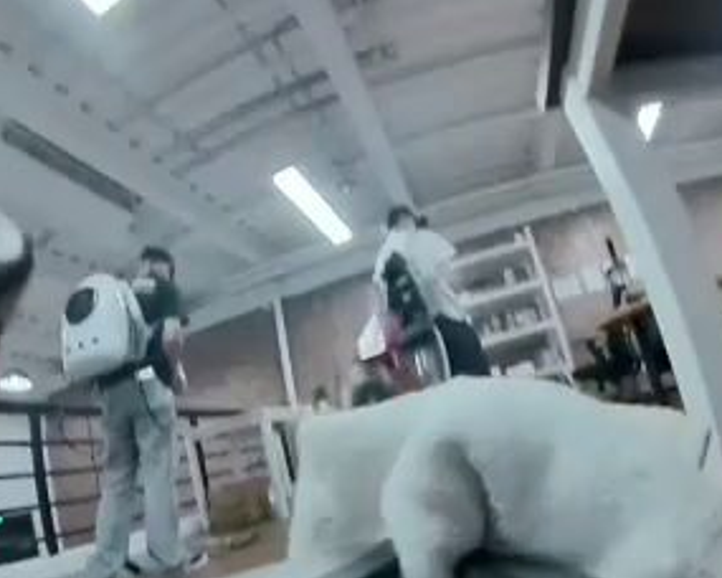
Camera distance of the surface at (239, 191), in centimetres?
approximately 411.4cm
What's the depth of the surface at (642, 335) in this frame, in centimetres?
approximately 232.5cm
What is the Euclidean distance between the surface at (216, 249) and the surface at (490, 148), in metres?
approximately 3.474m
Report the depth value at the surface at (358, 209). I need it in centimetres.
approximately 487.4cm
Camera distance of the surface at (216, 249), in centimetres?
approximately 484.3cm
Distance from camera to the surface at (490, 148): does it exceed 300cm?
yes
